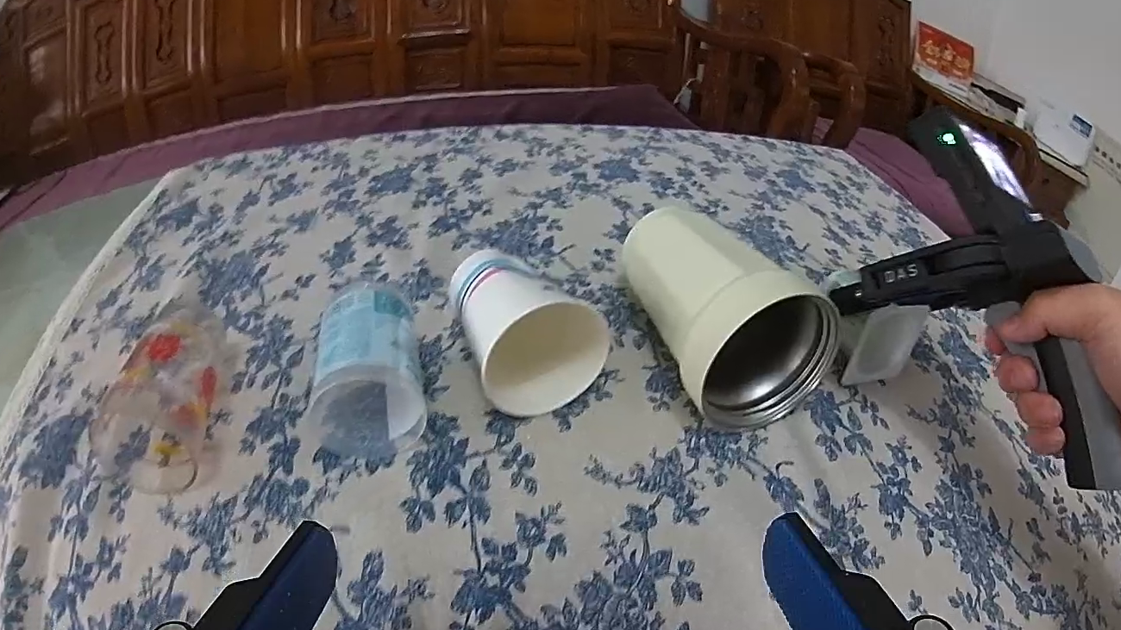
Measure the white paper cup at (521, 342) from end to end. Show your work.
Actual size: about 9.4 cm
Edge pixels: (449, 296), (588, 385)
Size in the image = sqrt((588 - 449)^2 + (385 - 296)^2) = 165 px
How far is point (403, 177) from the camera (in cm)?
49.1
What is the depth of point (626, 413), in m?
0.292
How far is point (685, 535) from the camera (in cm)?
23.9
